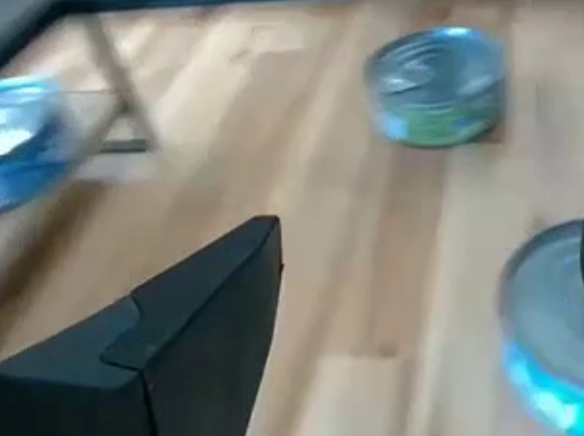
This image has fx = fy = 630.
The greenish-sided can: how wide? Measured across, the greenish-sided can comes to 3.2 inches.
Roughly how far is the greenish-sided can @ (435, 90) from the blue-sided tin @ (573, 345) in the actual scene? The distance from the greenish-sided can to the blue-sided tin is 7.1 inches.
the blue-sided tin vs the greenish-sided can, which is further away Of the blue-sided tin and the greenish-sided can, the camera is farther from the greenish-sided can.
